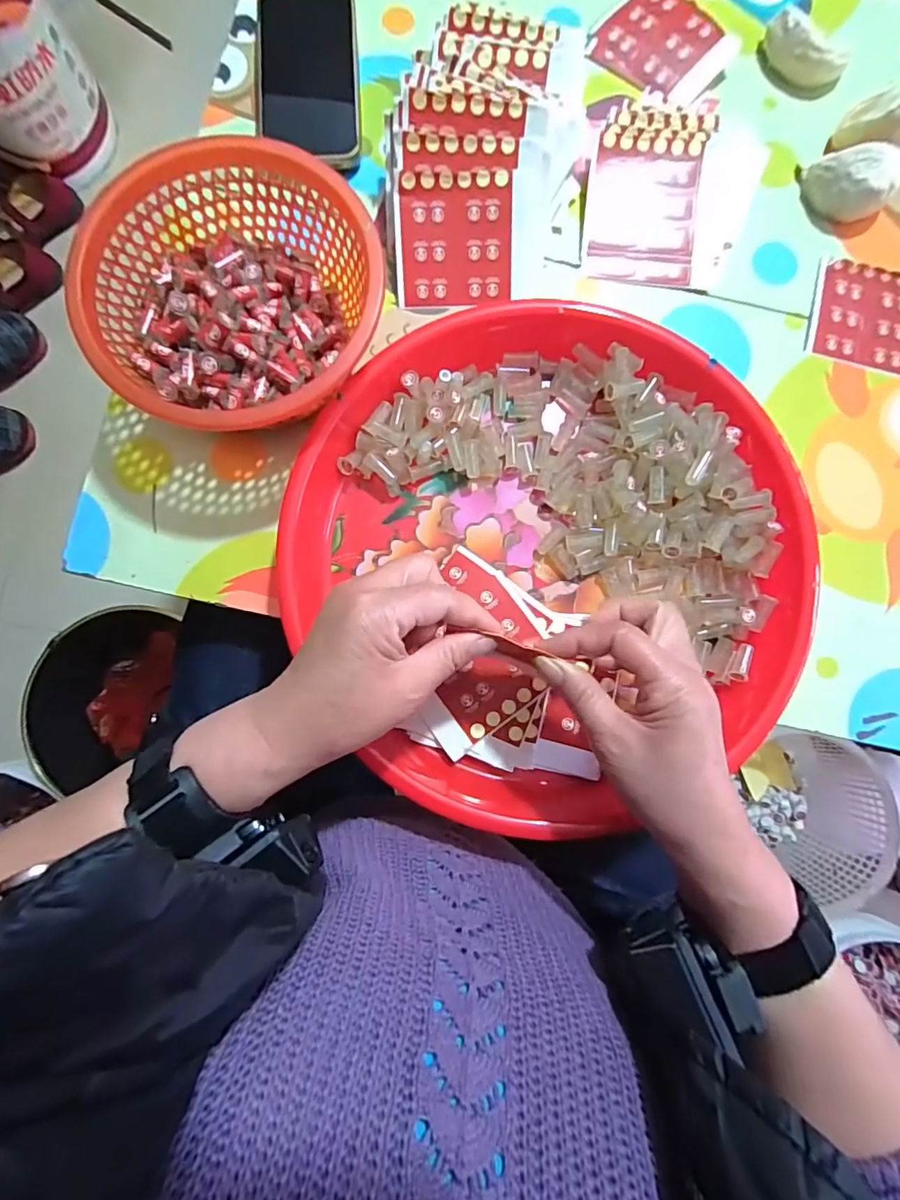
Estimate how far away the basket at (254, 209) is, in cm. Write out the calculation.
Edge pixels: (63, 282), (385, 282)
Actual span ≈ 20.2 cm
Span in the image = 385 - 63 = 322 px
Focal length ≈ 510 px
Depth = focal length · actual span / span in the image = 510 · 20.2 / 322 = 32.0 cm
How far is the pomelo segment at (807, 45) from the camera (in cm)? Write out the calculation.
Edge pixels: (770, 20), (833, 85)
Actual span ≈ 6.9 cm
Span in the image = √((833 - 770)² + (85 - 20)²) = 91 px
Depth = focal length · actual span / span in the image = 510 · 6.9 / 91 = 38.7 cm
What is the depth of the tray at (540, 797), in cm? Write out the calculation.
Edge pixels: (275, 567), (819, 567)
Actual span ≈ 35.4 cm
Span in the image = 819 - 275 = 544 px
Depth = focal length · actual span / span in the image = 510 · 35.4 / 544 = 33.2 cm
